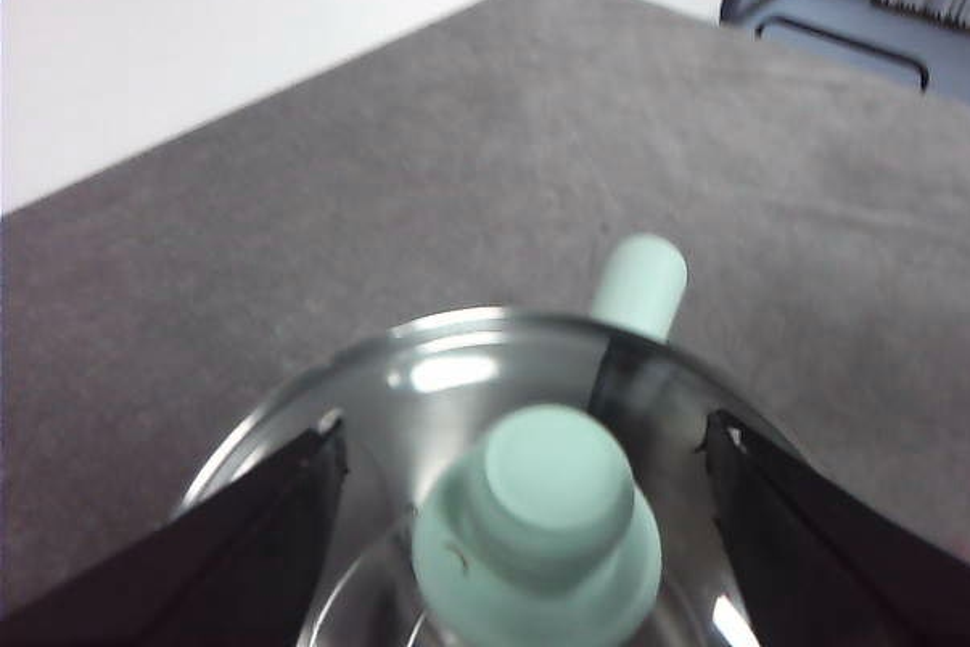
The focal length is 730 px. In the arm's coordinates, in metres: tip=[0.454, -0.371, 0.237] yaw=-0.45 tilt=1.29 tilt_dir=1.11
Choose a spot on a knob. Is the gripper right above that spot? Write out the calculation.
Knob: pixel (539, 520)
Spot straight below the gripper: (530, 493)
Gap right in the picture ~ 0.002 m
Gap up in the picture ~ -0.005 m
Picture right, in the arm's axes = (cos(yaw), sin(yaw)) = (cos(-0.45), sin(-0.45)) = (0.900, -0.435)
Picture up, in the arm's axes = (-sin(yaw), cos(yaw)) = (0.435, 0.900)
Move = gap right * picture right + gap up * picture up = 0.002 * (0.900, -0.435) + (-0.005) * (0.435, 0.900) = (0.000, -0.005) m
New position = tip + move = (0.454, -0.371) + (0.000, -0.005) = (0.454, -0.376) m
Distance to move = sqrt(0.000**2 + (-0.005)**2) = 0.005 m
Lined up (within 0.02 m)? 0.005 < 0.02, so yes
